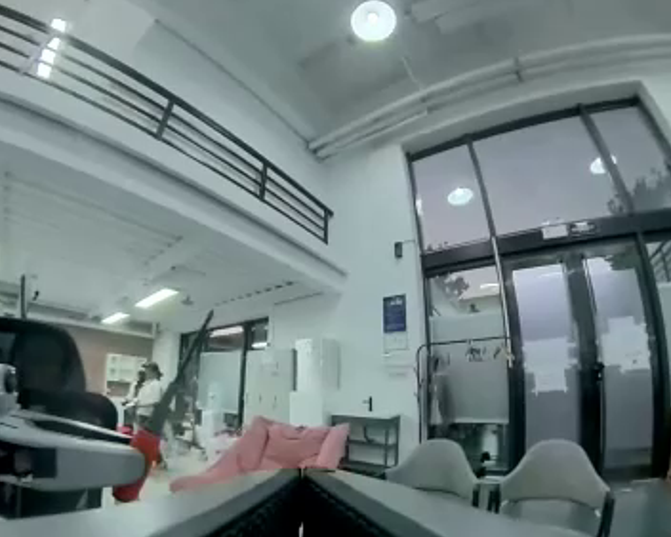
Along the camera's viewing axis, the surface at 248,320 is 4.74 meters out.
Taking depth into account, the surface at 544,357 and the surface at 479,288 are 1.04 meters apart.
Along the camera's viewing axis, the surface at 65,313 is 3.96 meters out.
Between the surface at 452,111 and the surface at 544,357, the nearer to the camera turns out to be the surface at 544,357.
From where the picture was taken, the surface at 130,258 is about 3.07 meters away.
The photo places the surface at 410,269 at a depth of 3.44 meters.
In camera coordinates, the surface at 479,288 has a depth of 3.24 meters.
